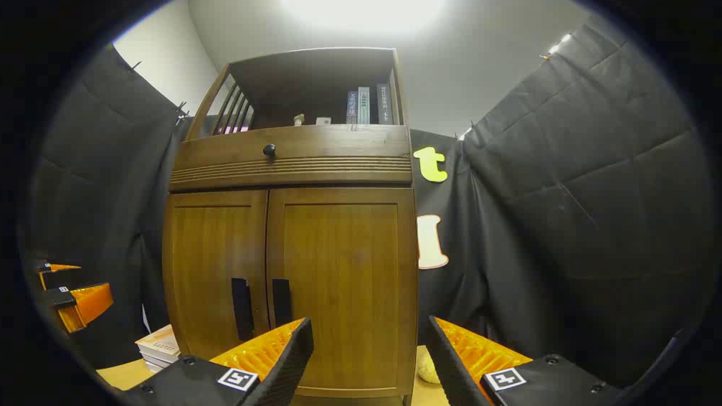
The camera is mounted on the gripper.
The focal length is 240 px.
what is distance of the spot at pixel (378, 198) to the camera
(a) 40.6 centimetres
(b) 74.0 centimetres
(a)
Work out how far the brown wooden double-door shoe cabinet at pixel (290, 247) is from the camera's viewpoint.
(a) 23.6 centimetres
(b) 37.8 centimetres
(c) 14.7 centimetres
(b)
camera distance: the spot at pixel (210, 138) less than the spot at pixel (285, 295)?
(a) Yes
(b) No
(b)
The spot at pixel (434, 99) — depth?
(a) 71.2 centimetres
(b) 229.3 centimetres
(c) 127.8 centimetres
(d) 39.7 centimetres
(c)
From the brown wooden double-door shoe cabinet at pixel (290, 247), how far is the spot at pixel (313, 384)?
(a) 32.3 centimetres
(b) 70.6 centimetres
(a)
